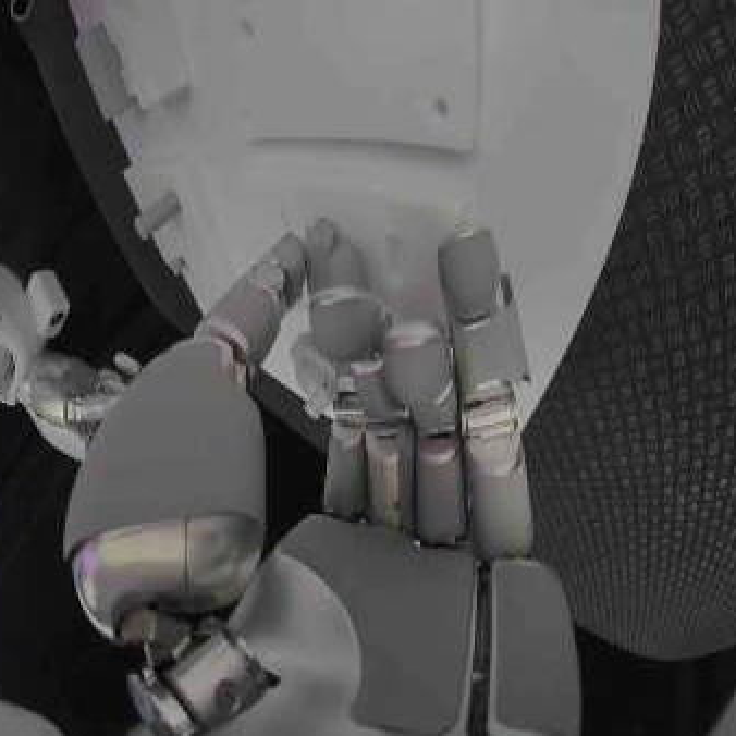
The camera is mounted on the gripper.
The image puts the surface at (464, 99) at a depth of 70 mm.
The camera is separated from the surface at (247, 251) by 190 mm.
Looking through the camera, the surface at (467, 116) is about 73 mm away.
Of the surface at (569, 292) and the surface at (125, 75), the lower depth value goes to the surface at (569, 292).
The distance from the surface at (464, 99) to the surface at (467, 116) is 4 mm.
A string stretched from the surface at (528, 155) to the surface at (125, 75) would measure 245 mm.
